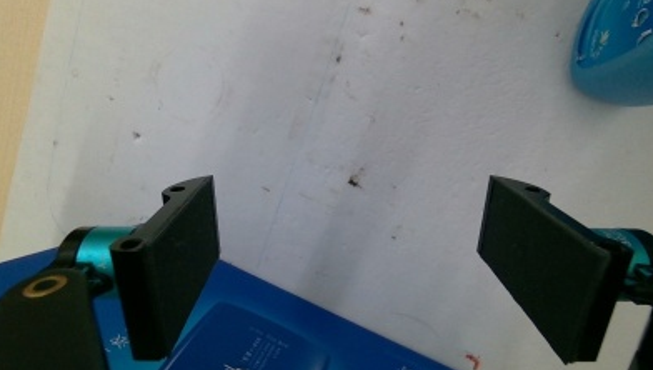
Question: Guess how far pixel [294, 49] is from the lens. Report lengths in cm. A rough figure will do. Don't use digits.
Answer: twenty-three centimetres

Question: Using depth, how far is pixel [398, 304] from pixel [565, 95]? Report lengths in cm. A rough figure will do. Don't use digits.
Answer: sixteen centimetres

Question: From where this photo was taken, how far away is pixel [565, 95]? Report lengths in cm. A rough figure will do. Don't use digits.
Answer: twenty-one centimetres

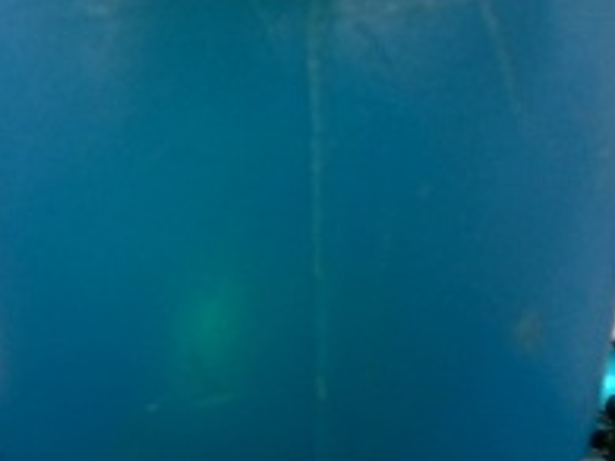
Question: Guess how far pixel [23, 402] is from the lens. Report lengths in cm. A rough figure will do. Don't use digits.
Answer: six centimetres

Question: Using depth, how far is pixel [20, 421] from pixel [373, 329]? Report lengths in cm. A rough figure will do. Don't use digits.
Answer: four centimetres

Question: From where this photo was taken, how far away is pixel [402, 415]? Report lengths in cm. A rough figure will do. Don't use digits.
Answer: six centimetres

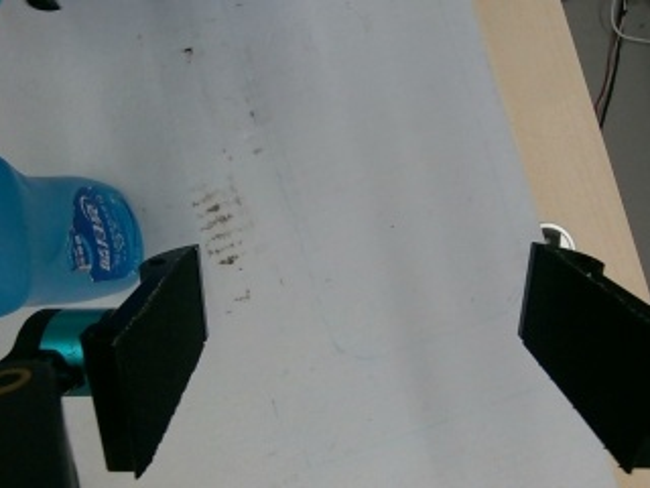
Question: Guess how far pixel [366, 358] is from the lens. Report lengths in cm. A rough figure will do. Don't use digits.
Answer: thirty-eight centimetres

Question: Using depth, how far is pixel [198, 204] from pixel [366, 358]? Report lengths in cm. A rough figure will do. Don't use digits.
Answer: nineteen centimetres

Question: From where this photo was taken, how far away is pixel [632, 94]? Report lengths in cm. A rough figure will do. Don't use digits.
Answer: one hundred eleven centimetres

